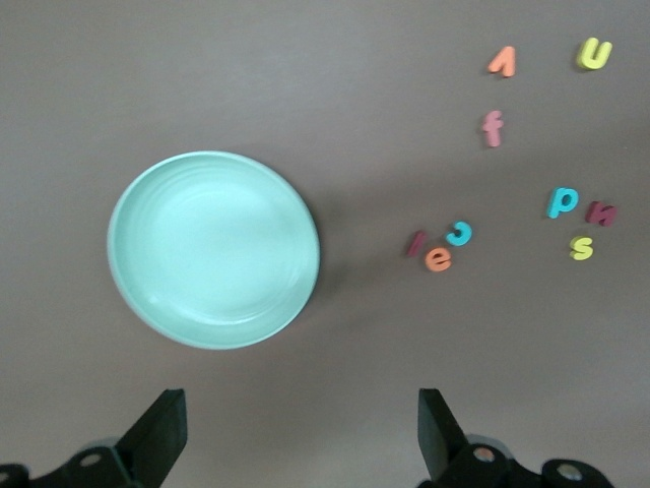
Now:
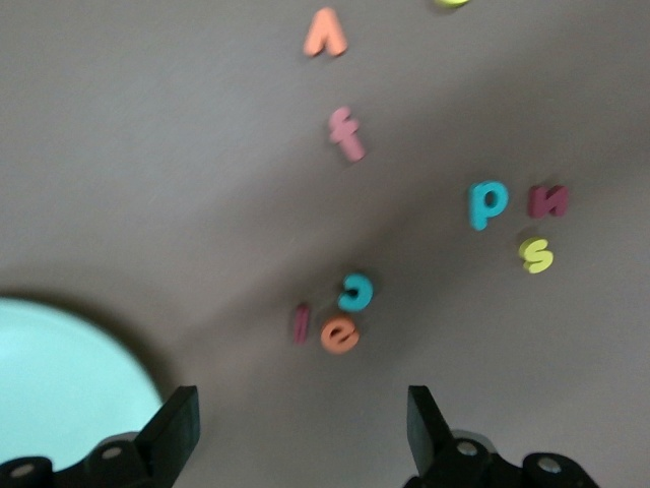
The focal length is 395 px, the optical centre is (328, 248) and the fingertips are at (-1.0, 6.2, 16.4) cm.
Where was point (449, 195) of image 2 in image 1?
[541, 188]
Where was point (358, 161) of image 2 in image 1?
[493, 147]
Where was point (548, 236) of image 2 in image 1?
[593, 237]
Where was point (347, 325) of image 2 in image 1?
[446, 254]
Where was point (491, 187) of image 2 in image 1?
[569, 192]
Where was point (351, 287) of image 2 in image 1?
[458, 229]
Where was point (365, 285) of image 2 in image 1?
[467, 230]
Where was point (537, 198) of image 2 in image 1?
[595, 210]
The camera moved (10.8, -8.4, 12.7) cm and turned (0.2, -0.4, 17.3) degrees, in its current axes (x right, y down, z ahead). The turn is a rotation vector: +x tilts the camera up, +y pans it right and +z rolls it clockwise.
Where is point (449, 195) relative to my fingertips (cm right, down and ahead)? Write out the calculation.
In image 1: (541, 188)
Lens distortion: small
Without the rotation = (541, 188) rotated by (-0.2, 0.4, -17.3) degrees = (517, 128)
Parallax in x = 517 - 449 = 68 px
Pixels from centre = 517 - 328 = 189 px
Depth = (focal length * move right - pixels from centre * move ahead) / parallax = (395 * 10.8 - 189 * 12.7) / 68 = (4266 - 2400.3) / 68 = 1865.7 / 68 = 27.4 cm
Right of the camera = (x - centre x) * depth / focal length = (449 - 328) * 27.4 / 395 = 8.4 cm
Down from the camera = (y - centre y) * depth / focal length = (195 - 248) * 27.4 / 395 = -3.7 cm
Offset = (right, down, depth) - fingertips = (8.4, -3.7, 27.4) - (-1.0, 6.2, 16.4) = (9.4, -9.9, 11.0) cm
Between the fingers? no
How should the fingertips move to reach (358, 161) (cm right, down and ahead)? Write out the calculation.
In image 1: (493, 147)
Lens distortion: small
Without the rotation = (493, 147) rotated by (-0.2, 0.4, -17.3) degrees = (459, 103)
Parallax in x = 459 - 358 = 101 px
Pixels from centre = 459 - 328 = 131 px
Depth = (focal length * move right - pixels from centre * move ahead) / parallax = (395 * 10.8 - 131 * 12.7) / 101 = (4266 - 1663.7) / 101 = 2602.3 / 101 = 25.8 cm
Right of the camera = (x - centre x) * depth / focal length = (358 - 328) * 25.8 / 395 = 2.0 cm
Down from the camera = (y - centre y) * depth / focal length = (161 - 248) * 25.8 / 395 = -5.7 cm
Offset = (right, down, depth) - fingertips = (2.0, -5.7, 25.8) - (-1.0, 6.2, 16.4) = (3.0, -11.9, 9.4) cm
Between the fingers? no
